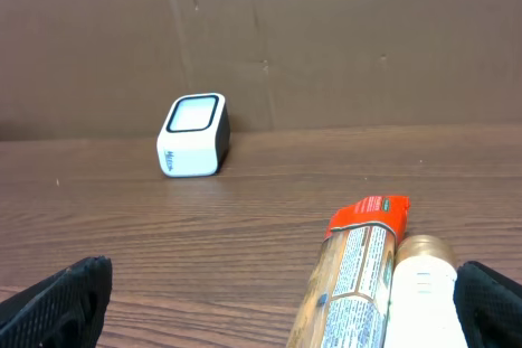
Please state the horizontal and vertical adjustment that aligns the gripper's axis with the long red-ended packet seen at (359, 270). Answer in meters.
0.054 right, 0.119 down
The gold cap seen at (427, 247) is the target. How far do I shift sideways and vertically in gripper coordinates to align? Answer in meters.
0.114 right, 0.122 down
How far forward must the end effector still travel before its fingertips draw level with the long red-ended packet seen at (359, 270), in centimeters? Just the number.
12.8
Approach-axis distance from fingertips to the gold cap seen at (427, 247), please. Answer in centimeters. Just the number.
15.6
